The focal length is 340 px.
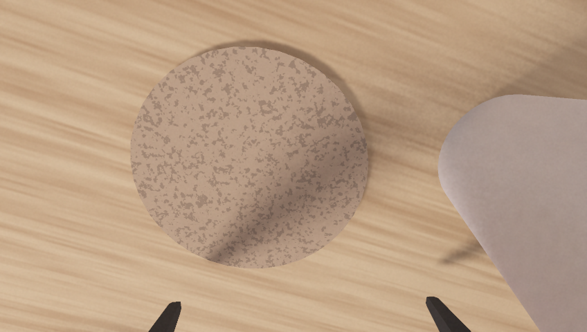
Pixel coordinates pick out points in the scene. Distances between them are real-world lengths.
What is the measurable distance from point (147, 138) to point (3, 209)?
0.073 metres

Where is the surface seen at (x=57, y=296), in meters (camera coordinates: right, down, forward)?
(-0.109, 0.060, 0.156)

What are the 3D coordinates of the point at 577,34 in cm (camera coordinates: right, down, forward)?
(9.9, -4.6, 11.7)

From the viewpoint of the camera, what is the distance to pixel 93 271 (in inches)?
5.94

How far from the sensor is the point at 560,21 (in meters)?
0.116

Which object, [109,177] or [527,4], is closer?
[527,4]

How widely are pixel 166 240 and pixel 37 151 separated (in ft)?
0.197

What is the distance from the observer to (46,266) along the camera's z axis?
150 mm

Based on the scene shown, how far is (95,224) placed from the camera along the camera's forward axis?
142mm

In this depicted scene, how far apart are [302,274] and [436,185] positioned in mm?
69

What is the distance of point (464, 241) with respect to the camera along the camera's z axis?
0.147 metres

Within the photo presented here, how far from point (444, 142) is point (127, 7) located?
0.404 ft

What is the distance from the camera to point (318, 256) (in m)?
0.149

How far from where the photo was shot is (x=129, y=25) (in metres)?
0.115

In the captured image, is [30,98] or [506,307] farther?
[506,307]

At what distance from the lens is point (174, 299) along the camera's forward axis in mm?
157

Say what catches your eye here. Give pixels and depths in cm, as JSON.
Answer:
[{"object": "coaster", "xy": [249, 157], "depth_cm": 12.8}]
